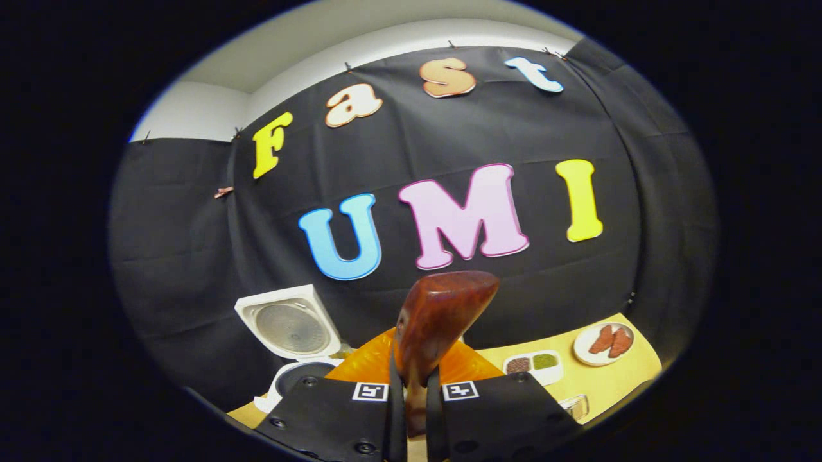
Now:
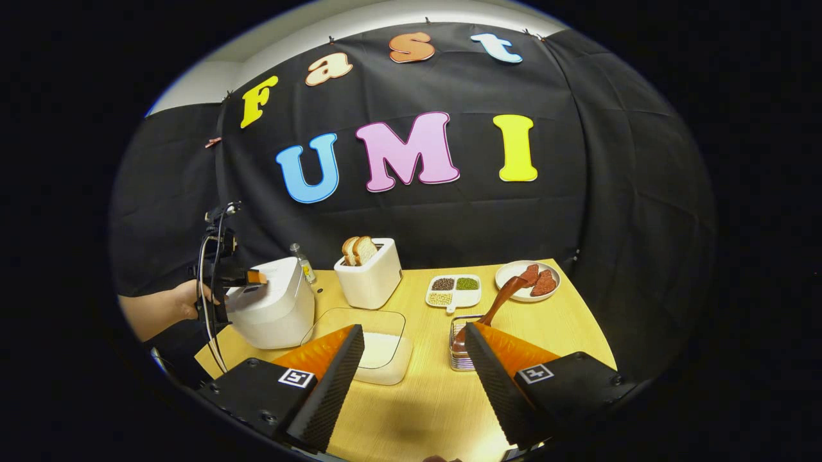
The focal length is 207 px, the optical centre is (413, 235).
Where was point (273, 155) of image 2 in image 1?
[295, 218]
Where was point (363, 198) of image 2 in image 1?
[412, 276]
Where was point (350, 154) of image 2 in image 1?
[394, 221]
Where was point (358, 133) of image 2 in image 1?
[402, 195]
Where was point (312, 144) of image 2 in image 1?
[343, 207]
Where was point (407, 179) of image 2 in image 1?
[467, 254]
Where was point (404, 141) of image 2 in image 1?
[462, 205]
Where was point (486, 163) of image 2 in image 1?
[553, 223]
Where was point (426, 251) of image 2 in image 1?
[487, 328]
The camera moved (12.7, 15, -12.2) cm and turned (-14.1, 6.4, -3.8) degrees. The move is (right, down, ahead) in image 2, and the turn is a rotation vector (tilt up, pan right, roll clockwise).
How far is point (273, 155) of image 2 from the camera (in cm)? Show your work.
Match in image 1: (295, 218)
Lens distortion: too large to triangulate
Depth ≈ 72.5 cm
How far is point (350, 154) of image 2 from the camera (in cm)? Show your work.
Match in image 1: (394, 221)
Lens distortion: too large to triangulate
Depth ≈ 73.5 cm
